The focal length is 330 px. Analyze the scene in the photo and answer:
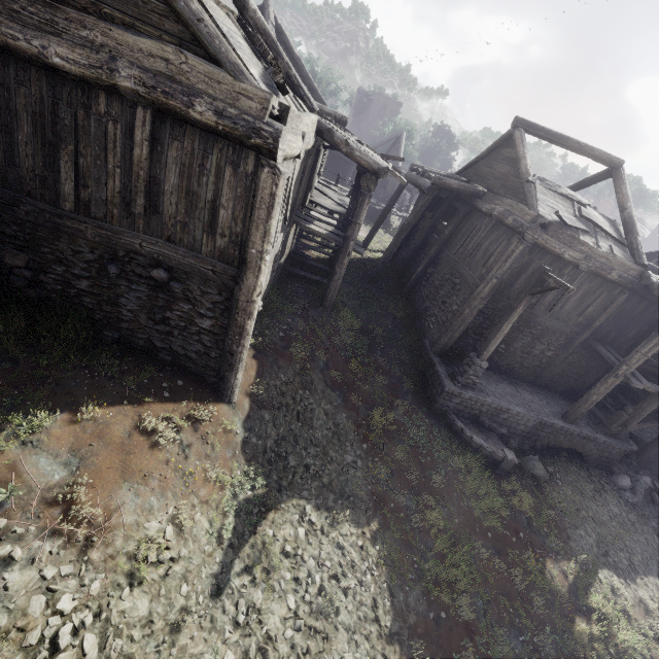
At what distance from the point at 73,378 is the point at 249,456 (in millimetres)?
3932

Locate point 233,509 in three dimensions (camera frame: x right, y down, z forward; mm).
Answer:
(-1994, 3721, 6824)

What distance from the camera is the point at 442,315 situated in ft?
45.6

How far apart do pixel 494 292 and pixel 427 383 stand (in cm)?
423

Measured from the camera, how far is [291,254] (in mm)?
13969

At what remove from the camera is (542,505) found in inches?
433

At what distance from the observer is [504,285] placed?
40.1ft

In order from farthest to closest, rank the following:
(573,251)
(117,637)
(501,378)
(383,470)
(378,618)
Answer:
(501,378) > (573,251) > (383,470) > (378,618) > (117,637)

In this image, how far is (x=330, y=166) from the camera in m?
29.8

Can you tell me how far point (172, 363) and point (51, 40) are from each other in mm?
5547

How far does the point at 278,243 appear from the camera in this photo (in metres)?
8.76

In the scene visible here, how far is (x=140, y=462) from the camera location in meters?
5.64

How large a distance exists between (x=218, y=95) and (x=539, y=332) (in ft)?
44.6

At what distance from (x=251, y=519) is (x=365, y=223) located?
25907mm

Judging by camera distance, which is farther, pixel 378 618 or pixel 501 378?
pixel 501 378

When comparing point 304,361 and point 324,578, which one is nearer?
point 324,578

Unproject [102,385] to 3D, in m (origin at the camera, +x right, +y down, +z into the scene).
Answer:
(-4.22, 1.04, 6.12)

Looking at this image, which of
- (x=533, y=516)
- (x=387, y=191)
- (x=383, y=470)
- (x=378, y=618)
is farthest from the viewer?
(x=387, y=191)

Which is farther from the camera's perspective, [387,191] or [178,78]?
[387,191]

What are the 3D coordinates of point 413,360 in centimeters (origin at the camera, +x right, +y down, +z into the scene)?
(352, 132, 1383)

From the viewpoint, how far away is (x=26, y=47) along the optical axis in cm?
477

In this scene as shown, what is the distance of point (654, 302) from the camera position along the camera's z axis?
12.6 metres

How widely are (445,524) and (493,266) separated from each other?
8.74 meters
